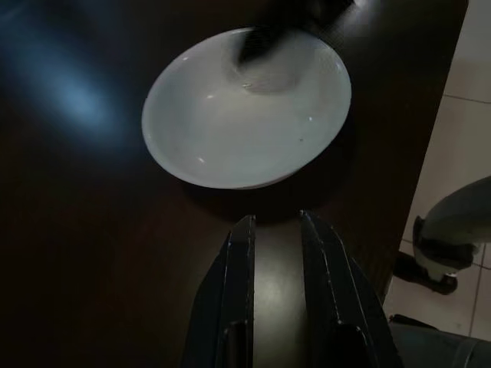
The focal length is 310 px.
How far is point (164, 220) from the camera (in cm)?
23.9
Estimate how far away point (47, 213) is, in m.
0.268
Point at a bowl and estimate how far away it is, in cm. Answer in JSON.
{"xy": [225, 126], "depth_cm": 26.0}
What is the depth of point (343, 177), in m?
0.227
